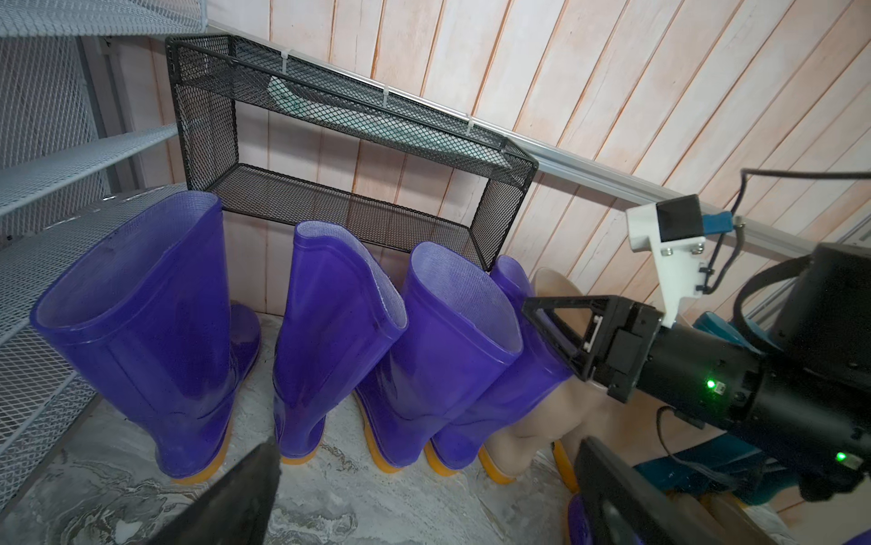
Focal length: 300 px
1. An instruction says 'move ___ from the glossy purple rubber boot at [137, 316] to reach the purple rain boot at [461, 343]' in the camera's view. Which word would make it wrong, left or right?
Left
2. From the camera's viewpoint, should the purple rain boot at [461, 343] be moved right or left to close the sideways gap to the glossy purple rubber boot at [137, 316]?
Left
